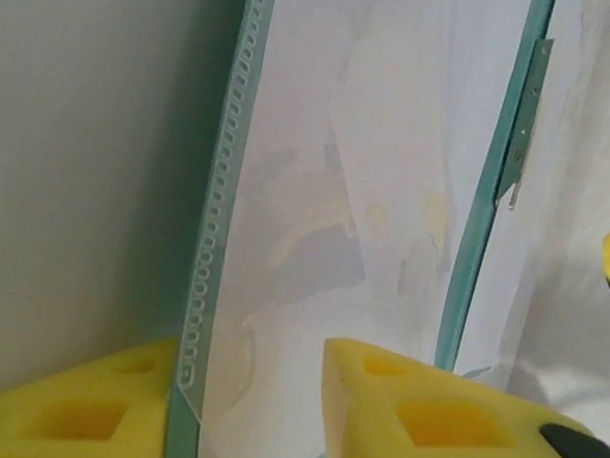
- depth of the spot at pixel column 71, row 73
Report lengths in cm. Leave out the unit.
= 6.4
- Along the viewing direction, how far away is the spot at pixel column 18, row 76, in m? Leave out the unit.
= 0.058
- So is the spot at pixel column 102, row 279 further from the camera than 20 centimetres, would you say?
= no
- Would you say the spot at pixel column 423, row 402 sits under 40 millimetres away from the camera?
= no
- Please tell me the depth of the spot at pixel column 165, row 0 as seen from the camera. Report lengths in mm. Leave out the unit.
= 74
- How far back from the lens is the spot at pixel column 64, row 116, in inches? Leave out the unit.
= 2.6
